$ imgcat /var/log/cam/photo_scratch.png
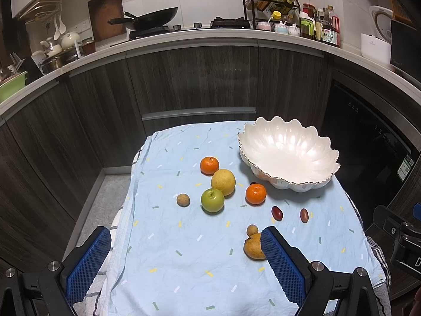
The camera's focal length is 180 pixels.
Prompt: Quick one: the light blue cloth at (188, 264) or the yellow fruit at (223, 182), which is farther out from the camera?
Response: The yellow fruit.

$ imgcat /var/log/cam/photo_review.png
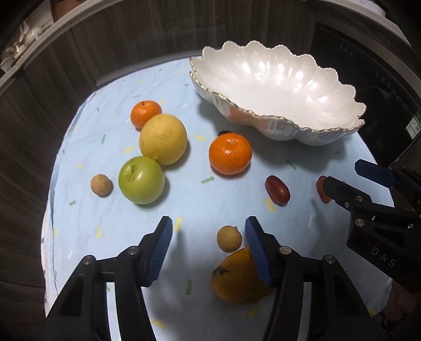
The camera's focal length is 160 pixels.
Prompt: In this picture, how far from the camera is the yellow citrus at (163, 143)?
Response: 15.3 cm.

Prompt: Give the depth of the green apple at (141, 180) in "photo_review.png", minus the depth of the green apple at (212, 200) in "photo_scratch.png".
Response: -21.8 cm.

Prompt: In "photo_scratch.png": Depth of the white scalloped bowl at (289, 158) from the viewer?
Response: 45.7 cm.

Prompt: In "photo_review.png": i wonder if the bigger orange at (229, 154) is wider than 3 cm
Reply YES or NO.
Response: YES.

